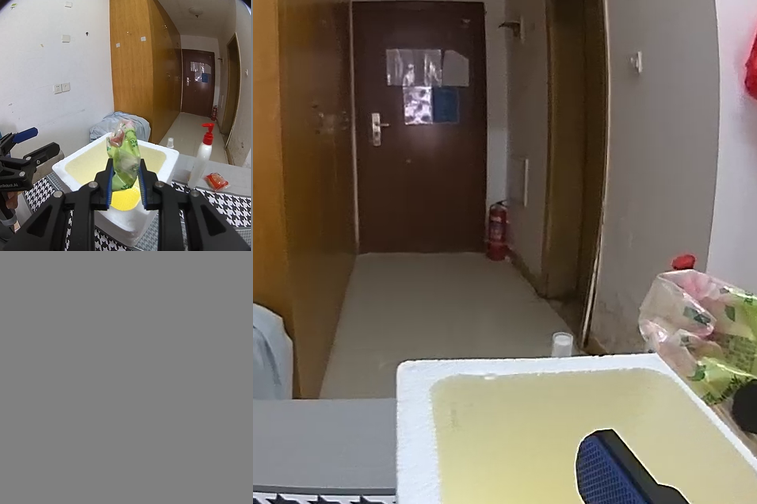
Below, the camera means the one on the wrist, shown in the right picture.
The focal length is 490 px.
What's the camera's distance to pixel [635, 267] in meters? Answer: Its depth is about 1.94 m.
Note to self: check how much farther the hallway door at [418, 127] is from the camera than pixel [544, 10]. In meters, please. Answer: Looks like 0.93 m.
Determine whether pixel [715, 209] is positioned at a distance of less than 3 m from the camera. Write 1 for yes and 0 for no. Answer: 1
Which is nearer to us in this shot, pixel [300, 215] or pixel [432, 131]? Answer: Pixel [300, 215] is the nearer one.
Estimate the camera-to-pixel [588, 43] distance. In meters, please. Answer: The depth is 2.41 m.
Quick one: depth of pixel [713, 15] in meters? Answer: The depth is 1.30 m.
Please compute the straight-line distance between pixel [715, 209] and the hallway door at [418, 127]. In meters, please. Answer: approx 2.77 m
